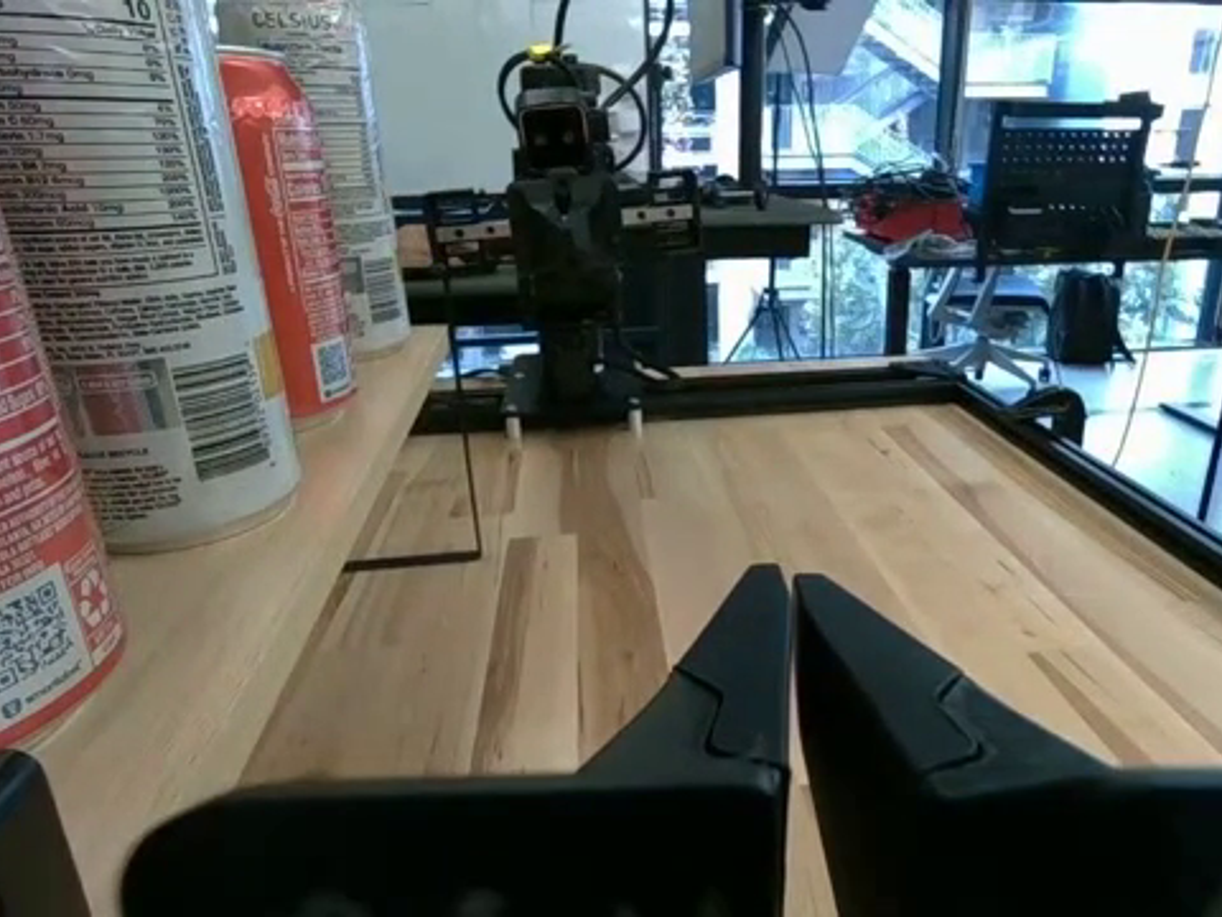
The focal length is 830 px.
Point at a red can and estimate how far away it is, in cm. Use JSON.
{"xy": [273, 126], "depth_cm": 25.6}
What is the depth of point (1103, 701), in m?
0.380
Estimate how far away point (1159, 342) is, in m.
4.228
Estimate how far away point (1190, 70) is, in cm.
386.1
